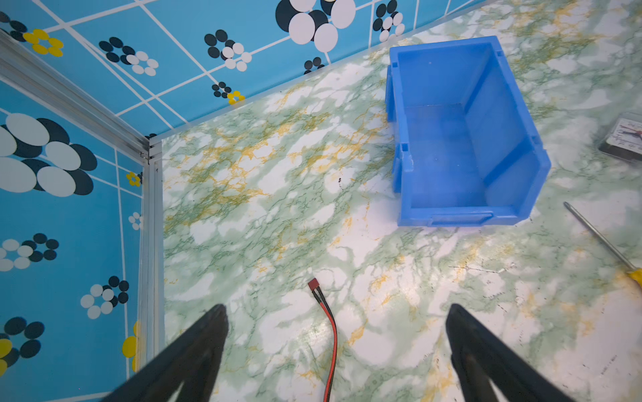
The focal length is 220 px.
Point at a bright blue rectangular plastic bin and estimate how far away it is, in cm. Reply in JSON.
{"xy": [471, 166], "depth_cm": 36.6}
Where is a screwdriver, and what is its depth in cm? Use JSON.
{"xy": [587, 223], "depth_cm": 31.1}
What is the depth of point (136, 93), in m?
0.427
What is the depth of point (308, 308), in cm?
31.8
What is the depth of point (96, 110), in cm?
41.0
